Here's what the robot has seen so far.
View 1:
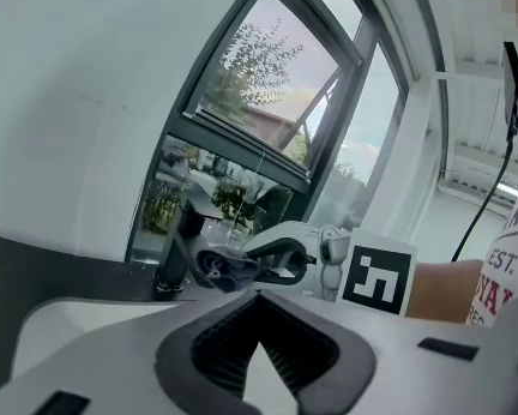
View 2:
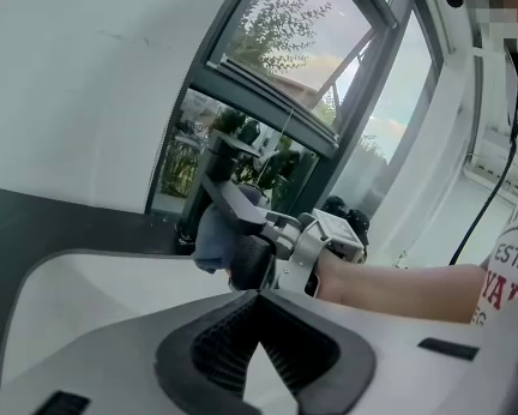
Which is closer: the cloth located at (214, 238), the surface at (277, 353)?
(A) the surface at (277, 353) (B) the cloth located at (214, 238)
A
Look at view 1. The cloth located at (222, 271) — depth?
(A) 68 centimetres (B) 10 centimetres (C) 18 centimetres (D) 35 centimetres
C
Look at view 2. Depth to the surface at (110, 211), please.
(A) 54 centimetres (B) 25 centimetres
B
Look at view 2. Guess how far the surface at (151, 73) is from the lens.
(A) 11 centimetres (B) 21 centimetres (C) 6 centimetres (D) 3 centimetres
B
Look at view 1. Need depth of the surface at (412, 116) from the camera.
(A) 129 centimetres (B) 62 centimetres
A
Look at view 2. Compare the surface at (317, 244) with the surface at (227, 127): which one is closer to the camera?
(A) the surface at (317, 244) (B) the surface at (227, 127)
A
